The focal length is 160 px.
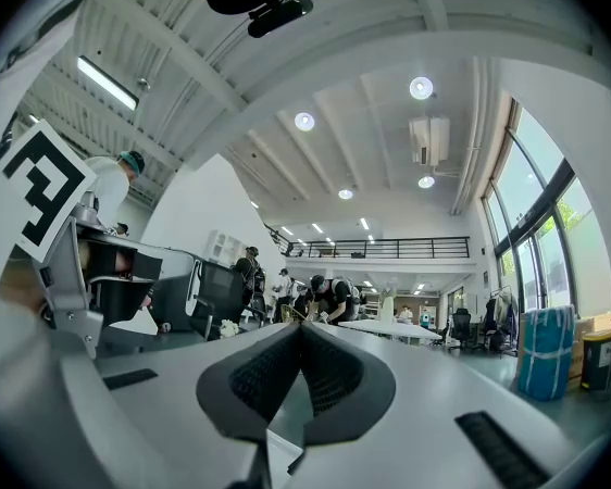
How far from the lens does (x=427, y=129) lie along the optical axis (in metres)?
2.96

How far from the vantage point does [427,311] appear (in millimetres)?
5932

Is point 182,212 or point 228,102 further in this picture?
point 182,212

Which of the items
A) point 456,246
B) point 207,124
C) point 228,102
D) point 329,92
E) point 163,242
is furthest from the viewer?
point 456,246

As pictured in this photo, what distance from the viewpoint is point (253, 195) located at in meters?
7.82

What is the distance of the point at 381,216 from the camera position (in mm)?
5987

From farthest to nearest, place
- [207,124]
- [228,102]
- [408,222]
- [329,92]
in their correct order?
1. [408,222]
2. [329,92]
3. [207,124]
4. [228,102]

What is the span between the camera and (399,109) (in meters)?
3.18

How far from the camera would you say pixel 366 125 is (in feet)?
13.28

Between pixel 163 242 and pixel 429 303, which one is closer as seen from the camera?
pixel 163 242

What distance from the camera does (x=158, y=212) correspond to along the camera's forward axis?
2.04 metres

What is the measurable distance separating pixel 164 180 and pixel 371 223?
6.94 metres

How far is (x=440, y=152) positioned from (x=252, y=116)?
477.3 centimetres

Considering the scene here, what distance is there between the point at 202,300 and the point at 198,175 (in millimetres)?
2759

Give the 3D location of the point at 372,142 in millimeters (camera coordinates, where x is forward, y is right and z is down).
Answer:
(4543, 2142, -3245)

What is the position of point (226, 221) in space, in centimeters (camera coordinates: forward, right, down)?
(353.6, -181.2, -53.7)

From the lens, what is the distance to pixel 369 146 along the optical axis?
4687 mm

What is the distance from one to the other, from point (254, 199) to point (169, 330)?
7424 millimetres

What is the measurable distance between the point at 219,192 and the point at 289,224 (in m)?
4.93

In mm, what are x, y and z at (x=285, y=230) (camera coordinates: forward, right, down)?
(8700, -1076, -729)

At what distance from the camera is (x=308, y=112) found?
411.8cm

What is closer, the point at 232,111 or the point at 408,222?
the point at 232,111

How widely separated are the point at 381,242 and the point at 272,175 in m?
5.29
